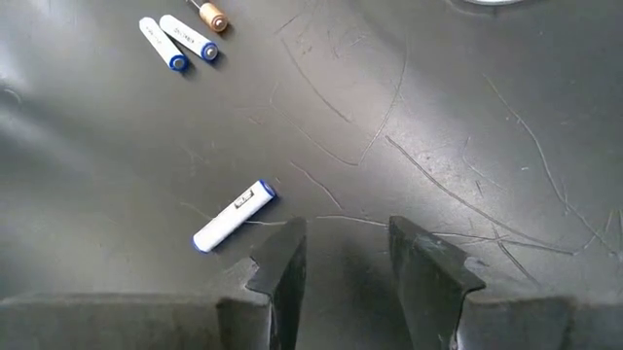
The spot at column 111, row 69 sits 8.1 inches from the camera.
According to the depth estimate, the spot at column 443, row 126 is 5.2 inches from the camera.
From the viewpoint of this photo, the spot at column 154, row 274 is 6.3 inches away.
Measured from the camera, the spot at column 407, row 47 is 5.8 inches away.
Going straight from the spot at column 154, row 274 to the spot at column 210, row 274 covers 1.3 inches.
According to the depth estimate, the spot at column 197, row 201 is 6.4 inches from the camera.
